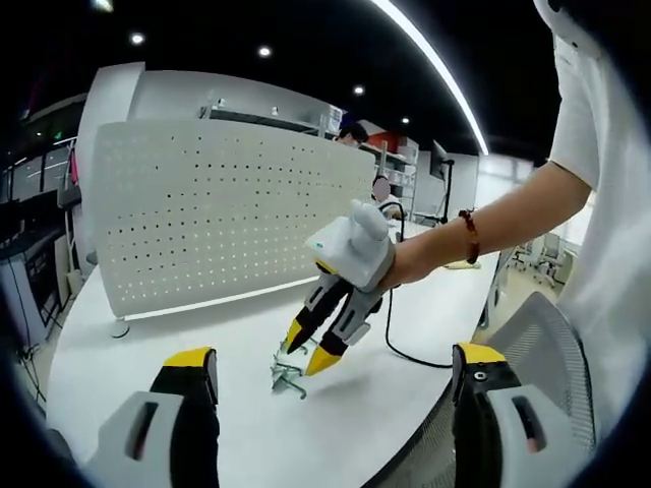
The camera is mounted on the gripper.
Depth to the white perforated mounting plate near (223, 219), please. Answer in millimetres. -> 374
What is the distance between the camera and pixel (463, 308)? Answer in millimetres. -> 470
What is the distance between the camera and the hook assembly near (289, 377)? Answer in millimetres. -> 258
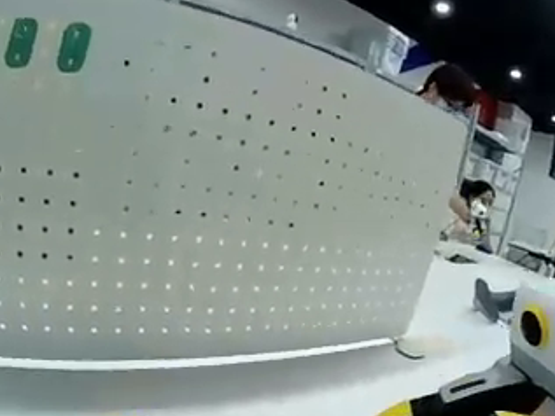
Depth to the white perforated panel near (165, 224), please. Answer in millimetres. -> 344
What is the distance between the camera and pixel (55, 123)? Answer in millimetres. -> 275
What is the distance between the camera and pixel (188, 252)? Answer in millimetres. -> 362
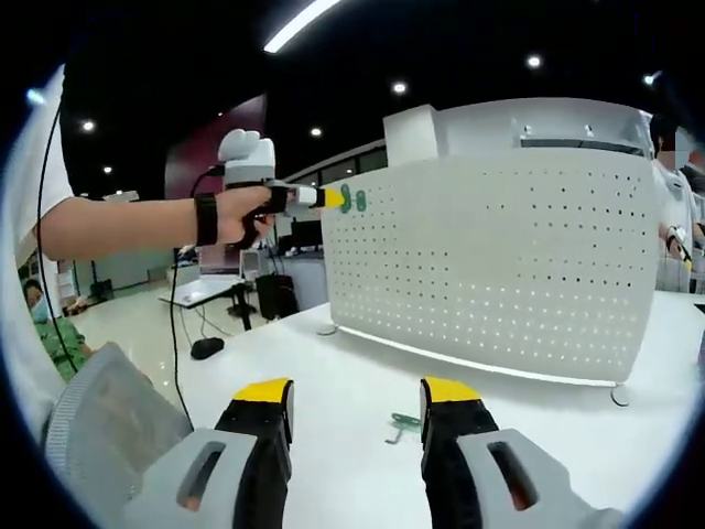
Depth to pixel (345, 209), please. Answer in millimetres. -> 512
What is the distance between the camera and pixel (392, 402)? Answer in millimetres. -> 312
What is the distance between the camera and the white worktop near (331, 375)? Answer in millimetres. -> 401
